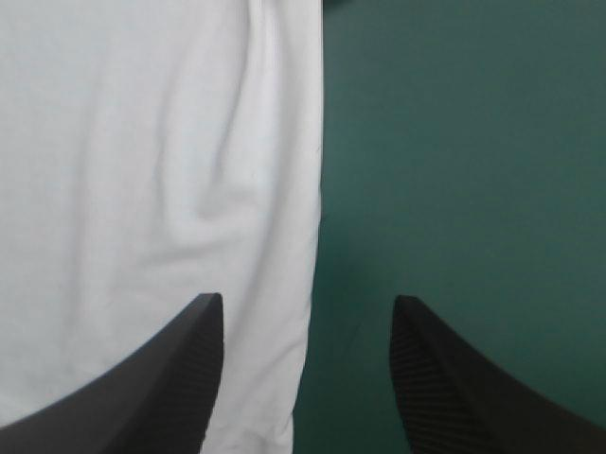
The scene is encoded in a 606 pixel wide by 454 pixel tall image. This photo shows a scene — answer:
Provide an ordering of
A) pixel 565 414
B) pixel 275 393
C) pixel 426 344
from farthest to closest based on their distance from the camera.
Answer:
pixel 275 393, pixel 426 344, pixel 565 414

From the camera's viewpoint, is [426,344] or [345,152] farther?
[345,152]

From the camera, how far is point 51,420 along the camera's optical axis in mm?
66

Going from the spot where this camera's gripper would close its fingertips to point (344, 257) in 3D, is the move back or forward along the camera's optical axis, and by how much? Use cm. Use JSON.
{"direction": "forward", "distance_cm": 17.1}

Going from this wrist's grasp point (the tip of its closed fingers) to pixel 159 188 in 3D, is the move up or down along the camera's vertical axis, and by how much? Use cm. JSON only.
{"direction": "up", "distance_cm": 4.2}

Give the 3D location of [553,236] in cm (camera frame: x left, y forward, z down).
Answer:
(-15.5, 29.1, 2.0)

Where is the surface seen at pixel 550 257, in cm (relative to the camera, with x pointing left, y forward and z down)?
(-15.3, 29.0, 3.2)

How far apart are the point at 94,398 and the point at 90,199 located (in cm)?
24.7

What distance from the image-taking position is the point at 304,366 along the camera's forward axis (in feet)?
0.94

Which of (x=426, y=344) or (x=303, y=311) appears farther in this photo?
(x=303, y=311)

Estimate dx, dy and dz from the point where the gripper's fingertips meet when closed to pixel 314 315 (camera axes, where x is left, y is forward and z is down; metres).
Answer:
(-0.007, 0.167, 0.036)

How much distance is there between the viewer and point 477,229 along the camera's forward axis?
29.4 centimetres

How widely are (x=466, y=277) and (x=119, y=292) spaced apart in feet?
0.70

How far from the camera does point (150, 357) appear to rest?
8.7 cm

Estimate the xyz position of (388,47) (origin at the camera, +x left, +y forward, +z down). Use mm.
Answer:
(-57, 309, -104)

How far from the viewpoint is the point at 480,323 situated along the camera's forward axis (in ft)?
0.94

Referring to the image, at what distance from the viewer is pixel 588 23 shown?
0.31 meters

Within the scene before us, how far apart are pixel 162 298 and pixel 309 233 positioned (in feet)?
0.33

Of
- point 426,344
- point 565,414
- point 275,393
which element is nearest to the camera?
point 565,414

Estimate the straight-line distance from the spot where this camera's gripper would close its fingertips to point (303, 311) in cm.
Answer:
16.8

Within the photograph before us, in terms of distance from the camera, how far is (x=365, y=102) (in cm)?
30.4

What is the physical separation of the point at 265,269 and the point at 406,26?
0.603ft

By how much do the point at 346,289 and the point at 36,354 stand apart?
195 millimetres

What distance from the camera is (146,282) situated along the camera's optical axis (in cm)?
29.2

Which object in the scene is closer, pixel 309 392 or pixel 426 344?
pixel 426 344

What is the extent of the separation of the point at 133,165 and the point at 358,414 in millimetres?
207

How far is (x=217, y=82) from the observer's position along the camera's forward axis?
0.984ft
